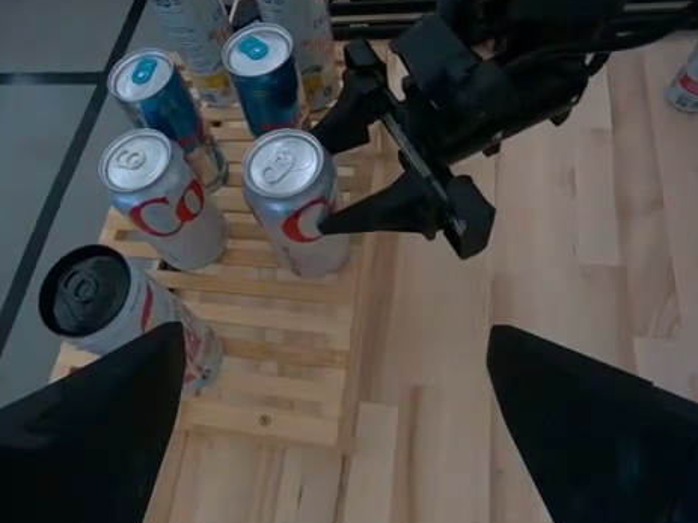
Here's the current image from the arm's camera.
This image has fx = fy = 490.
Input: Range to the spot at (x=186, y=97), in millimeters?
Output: That's 366 mm.
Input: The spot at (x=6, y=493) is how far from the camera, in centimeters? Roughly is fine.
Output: That's 5 cm.
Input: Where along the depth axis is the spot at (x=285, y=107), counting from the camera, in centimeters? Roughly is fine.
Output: Somewhere near 37 cm.
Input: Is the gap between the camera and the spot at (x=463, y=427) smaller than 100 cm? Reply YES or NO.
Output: YES.
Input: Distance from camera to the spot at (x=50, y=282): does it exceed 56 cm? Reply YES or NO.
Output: NO.
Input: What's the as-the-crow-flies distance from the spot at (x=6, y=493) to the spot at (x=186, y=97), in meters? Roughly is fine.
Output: Roughly 0.37 m in a straight line.
